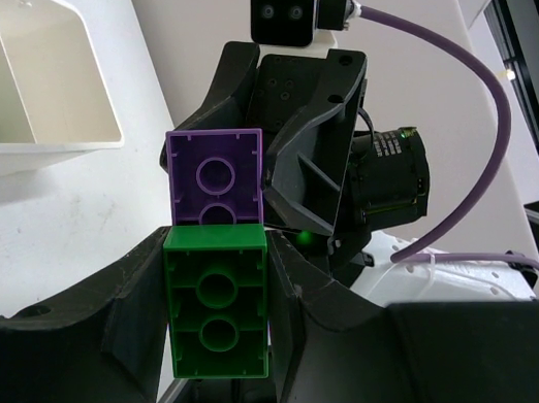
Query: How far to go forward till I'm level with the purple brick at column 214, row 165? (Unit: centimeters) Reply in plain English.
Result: Something like 1.6 centimetres.
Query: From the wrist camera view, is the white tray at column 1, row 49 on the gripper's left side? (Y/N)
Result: Y
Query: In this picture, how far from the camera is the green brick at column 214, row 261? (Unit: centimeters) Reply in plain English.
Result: Roughly 12.8 centimetres from the viewpoint.
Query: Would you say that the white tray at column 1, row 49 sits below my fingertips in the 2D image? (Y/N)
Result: N.
